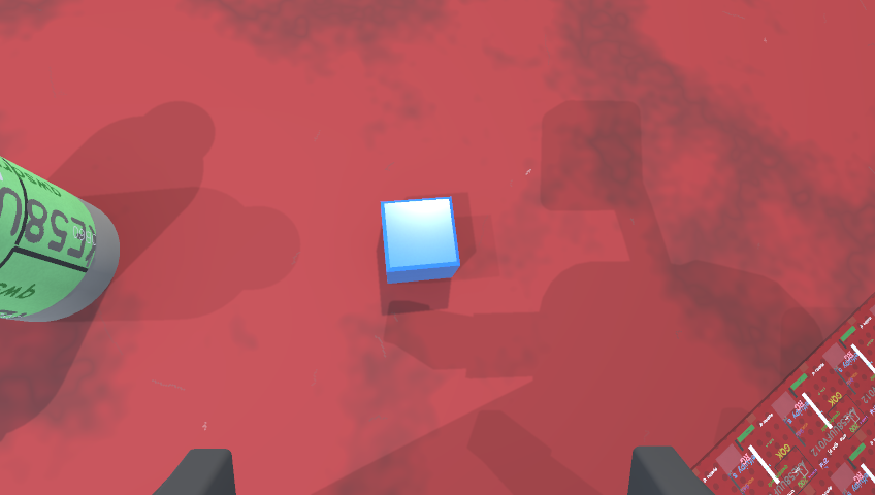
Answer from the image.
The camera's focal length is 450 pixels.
Is the spot at pixel (237, 20) within a radius of 90mm around the gripper fingertips? Write 1 for yes and 0 for no.
Answer:
0
Is the spot at pixel (139, 45) leftward or rightward of the gripper?
Answer:
left
How far forward until the jaws are level with the cube near (419, 239)? In millimeters, please.
Answer:
85
Break down the path from the hand to the spot at pixel (689, 164) into its three gripper-frame parts. In millimeters, please. Positive means left and up and forward.
Answer:
(-123, +53, +139)
How far is the spot at pixel (139, 45) beyond where the jaws currently end, along the gripper axis? In millimeters, please.
Answer:
144
Relative to my fingertips, how far to the side is the cube near (419, 239)? In millimeters, please. Use signs: + is left.
Answer:
+4
